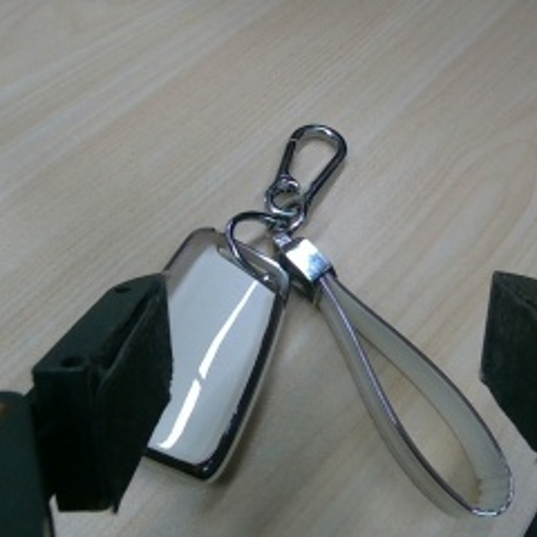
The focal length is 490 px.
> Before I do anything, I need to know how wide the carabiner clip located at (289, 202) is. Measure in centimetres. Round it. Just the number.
2
